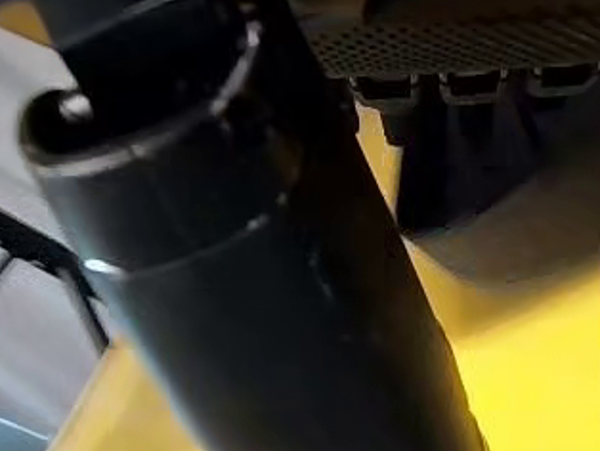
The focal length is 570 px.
1. From the camera's point of view, is the surface at (x=161, y=379) or the surface at (x=589, y=278) farther away?
the surface at (x=589, y=278)
2. What distance separates the surface at (x=589, y=278) from the surface at (x=411, y=312)? In inches, please.
5.4 inches
3. Is distance camera to the surface at (x=266, y=364) smaller than 1 inch?
no
